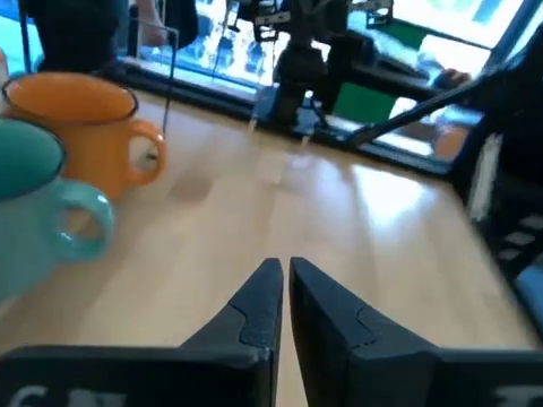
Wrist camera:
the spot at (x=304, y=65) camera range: 654 millimetres
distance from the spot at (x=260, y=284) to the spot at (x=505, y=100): 717 millimetres
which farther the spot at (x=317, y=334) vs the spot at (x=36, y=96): the spot at (x=36, y=96)
